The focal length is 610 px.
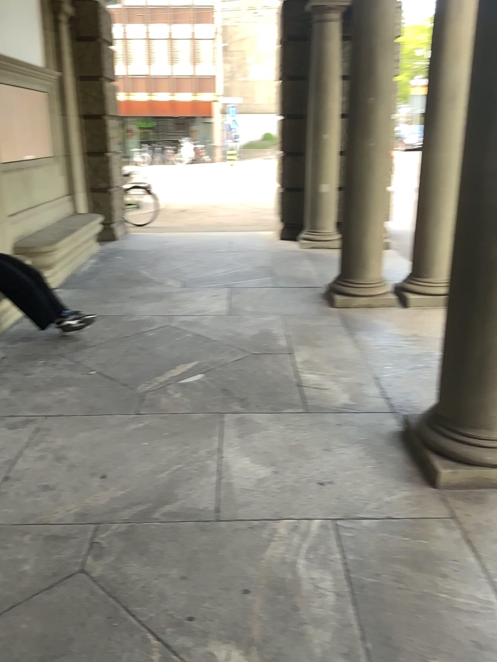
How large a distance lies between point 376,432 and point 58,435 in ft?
5.61

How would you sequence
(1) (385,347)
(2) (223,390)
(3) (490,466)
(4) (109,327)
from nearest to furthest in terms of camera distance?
(3) (490,466), (2) (223,390), (1) (385,347), (4) (109,327)

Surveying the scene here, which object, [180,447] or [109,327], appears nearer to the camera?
[180,447]

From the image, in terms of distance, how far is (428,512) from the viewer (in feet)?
8.59

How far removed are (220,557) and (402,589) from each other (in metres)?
0.67

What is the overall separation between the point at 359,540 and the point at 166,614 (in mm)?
815

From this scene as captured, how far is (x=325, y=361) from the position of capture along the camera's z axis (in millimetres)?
4284

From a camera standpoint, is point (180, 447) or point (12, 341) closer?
point (180, 447)

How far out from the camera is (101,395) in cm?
375

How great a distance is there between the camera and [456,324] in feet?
8.90

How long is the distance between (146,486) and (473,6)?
2453 millimetres

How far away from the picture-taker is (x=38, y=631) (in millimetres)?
2003

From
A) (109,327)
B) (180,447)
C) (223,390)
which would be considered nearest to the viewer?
(180,447)

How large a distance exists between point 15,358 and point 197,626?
2871 millimetres

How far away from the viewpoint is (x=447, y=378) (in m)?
2.82

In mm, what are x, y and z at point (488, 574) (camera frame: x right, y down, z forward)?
(882, 898, 2256)

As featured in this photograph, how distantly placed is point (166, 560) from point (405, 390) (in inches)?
81.6

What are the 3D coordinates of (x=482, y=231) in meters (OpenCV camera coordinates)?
(0.99, -0.42, 2.54)

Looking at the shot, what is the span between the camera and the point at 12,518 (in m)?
2.59

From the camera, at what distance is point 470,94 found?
2415mm

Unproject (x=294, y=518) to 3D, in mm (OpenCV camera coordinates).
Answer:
(193, 787, 2580)

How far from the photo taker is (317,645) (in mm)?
1952

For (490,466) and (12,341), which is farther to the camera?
(12,341)
